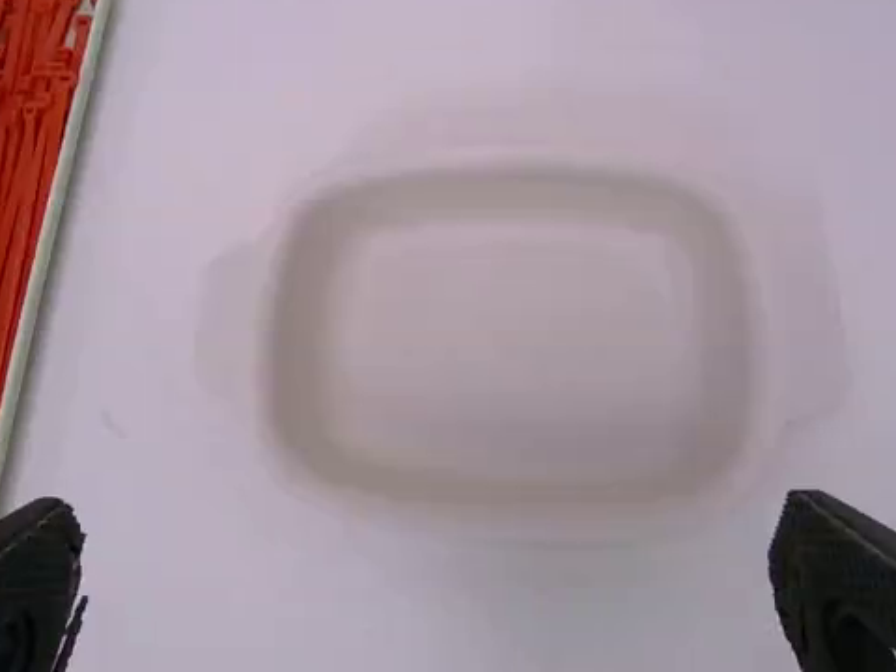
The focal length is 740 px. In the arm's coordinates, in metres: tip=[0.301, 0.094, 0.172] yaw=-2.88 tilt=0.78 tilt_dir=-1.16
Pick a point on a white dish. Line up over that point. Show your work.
White dish: pixel (508, 191)
Where the gripper would land: (502, 516)
Gap right in the image ≈ 0.007 m
Gap up in the image ≈ 0.130 m
Image right, in the arm's axes = (cos(yaw), sin(yaw)) = (cos(-2.88), sin(-2.88)) = (-0.966, -0.259)
Image up, in the arm's axes = (-sin(yaw), cos(yaw)) = (0.259, -0.966)
Move = gap right × image right + gap up × image up = 0.007 × (-0.966, -0.259) + 0.130 × (0.259, -0.966) = (0.027, -0.127) m
Goal = tip + move = (0.301, 0.094) + (0.027, -0.127) = (0.328, -0.033) m
Distance to move = √(0.027² + (-0.127)²) = 0.130 m
Lined up to begin with (within 0.02 m)? 0.130 ≥ 0.02, so no
